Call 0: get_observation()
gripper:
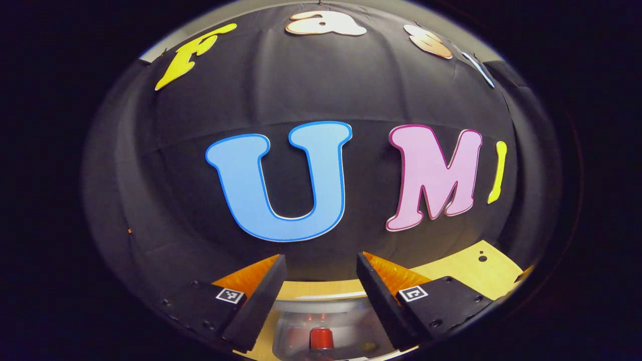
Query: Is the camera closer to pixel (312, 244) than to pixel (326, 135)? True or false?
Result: False
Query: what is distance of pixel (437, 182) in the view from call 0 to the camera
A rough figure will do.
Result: Approximately 35 cm
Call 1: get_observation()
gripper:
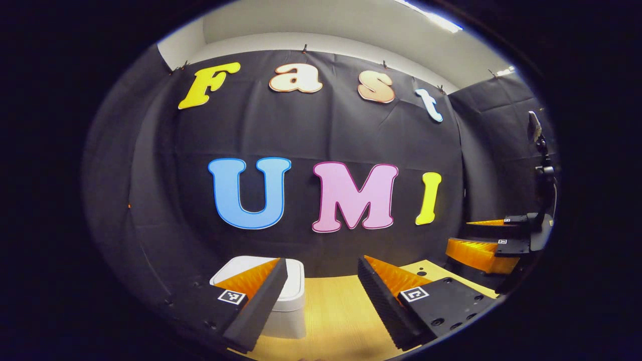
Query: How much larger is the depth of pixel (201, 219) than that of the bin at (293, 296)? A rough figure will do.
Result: Approximately 30 cm
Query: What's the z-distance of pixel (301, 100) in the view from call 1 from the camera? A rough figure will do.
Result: Approximately 57 cm
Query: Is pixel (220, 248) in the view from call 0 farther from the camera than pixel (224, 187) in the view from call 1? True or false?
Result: False
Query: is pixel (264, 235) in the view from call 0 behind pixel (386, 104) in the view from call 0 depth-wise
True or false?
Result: True
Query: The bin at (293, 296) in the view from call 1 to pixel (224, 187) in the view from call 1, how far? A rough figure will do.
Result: Approximately 50 cm
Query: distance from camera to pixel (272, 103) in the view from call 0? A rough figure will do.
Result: Approximately 29 cm
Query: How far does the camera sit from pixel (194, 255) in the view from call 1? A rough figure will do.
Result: Approximately 53 cm
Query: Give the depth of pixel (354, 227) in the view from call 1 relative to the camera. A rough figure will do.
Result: Approximately 64 cm
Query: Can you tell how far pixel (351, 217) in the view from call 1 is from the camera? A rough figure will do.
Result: Approximately 62 cm
